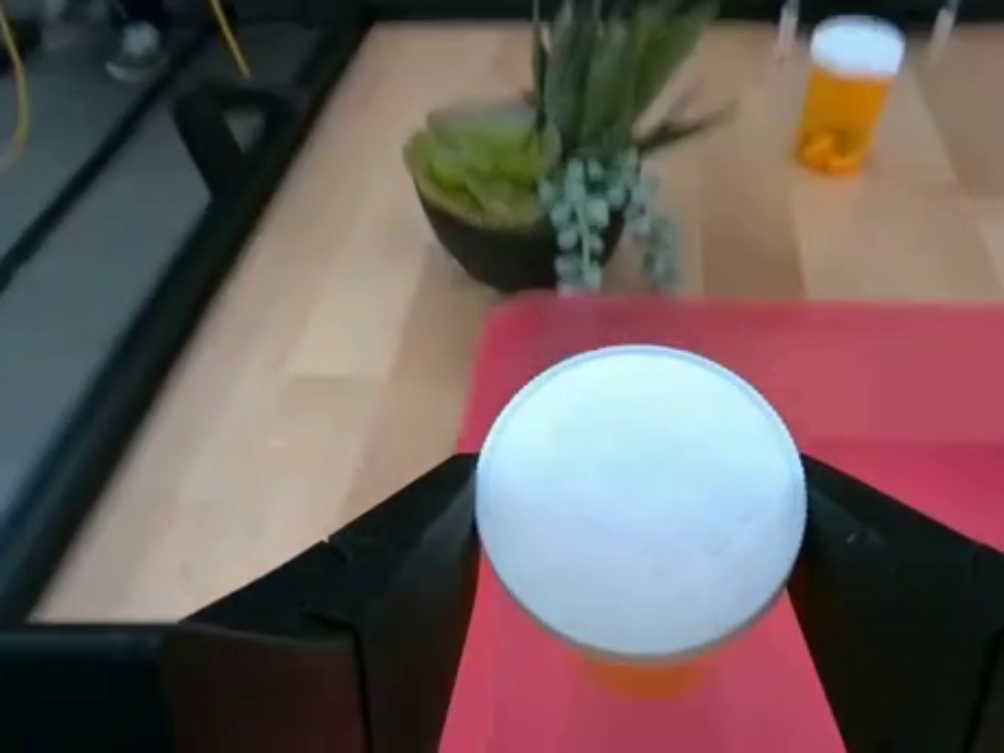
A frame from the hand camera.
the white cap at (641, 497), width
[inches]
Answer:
Approximately 1.8 in
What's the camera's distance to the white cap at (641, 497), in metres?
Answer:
Approximately 0.100 m
